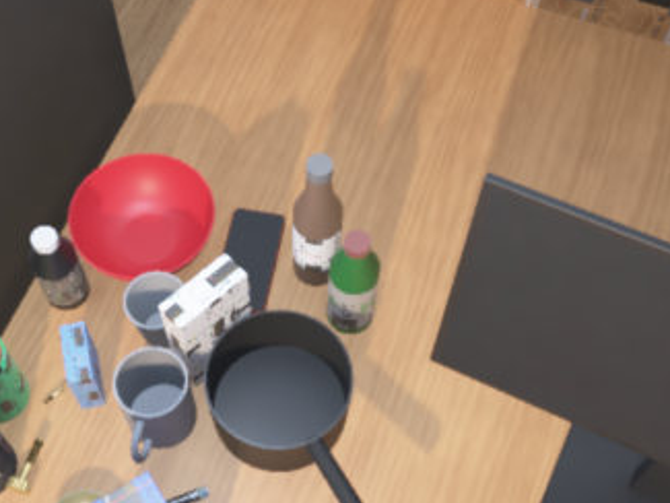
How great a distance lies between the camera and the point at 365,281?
1123mm

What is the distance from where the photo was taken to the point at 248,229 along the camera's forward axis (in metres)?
1.296

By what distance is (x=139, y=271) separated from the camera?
4.140 ft

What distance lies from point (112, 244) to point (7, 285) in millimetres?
635

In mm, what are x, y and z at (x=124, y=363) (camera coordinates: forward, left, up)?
(1091, 237, -127)

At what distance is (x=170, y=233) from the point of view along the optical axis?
1.294m

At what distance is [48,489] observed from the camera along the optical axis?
1123mm

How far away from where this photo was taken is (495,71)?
4.755 ft

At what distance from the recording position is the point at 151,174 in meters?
1.300

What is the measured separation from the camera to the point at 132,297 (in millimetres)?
1177

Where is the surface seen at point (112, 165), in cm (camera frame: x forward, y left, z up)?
(127.6, 29.2, 11.2)

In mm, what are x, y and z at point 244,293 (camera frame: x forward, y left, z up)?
(1106, 103, -48)

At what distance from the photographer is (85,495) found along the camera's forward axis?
3.624ft
